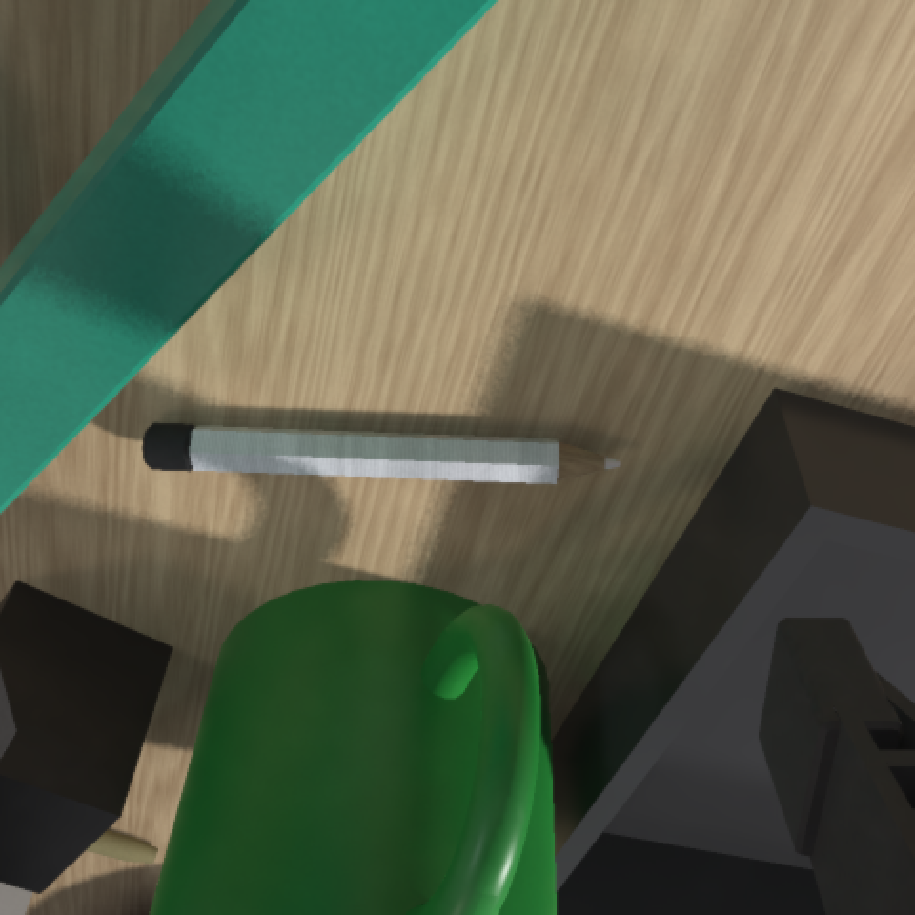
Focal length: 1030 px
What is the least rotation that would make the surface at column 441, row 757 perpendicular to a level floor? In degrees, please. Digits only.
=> 0
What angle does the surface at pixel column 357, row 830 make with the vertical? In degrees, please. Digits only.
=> 0
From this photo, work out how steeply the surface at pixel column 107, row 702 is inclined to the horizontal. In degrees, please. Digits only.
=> 90
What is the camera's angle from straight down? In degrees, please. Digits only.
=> 41
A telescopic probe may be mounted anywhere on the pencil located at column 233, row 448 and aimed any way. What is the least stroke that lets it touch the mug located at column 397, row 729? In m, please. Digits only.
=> 0.023
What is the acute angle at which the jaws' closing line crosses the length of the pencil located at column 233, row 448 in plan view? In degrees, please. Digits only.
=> 1
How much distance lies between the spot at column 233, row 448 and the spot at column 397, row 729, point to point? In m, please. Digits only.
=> 0.062
